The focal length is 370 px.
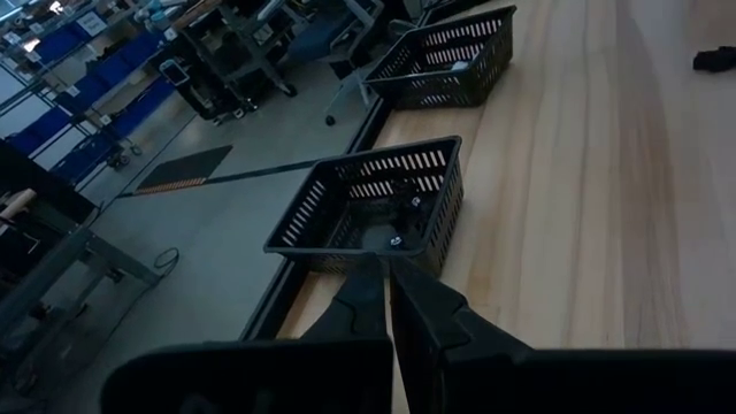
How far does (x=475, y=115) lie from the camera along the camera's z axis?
385mm

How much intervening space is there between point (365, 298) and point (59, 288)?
3367mm

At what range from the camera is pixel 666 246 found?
20.9 cm

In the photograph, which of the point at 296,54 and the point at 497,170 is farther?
the point at 296,54

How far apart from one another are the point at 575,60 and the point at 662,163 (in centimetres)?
16.7

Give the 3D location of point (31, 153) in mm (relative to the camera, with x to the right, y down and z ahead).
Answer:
(-3629, -608, 3944)

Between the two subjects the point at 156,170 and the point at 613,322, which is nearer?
the point at 613,322

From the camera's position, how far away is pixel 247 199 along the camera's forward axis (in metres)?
2.454

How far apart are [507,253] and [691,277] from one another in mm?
98

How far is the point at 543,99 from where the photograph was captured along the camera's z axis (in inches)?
13.66

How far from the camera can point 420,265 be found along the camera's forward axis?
0.805ft

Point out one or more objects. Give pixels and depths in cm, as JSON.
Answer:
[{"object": "perforated black bin", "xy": [380, 207], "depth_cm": 35.8}]

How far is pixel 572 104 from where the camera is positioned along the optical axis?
32.4cm

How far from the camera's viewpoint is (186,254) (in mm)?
2354

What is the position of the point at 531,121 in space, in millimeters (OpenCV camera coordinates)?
(146, -80, 335)

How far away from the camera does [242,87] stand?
3711mm

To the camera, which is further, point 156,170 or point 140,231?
point 156,170

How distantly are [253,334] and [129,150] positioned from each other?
18.877 ft
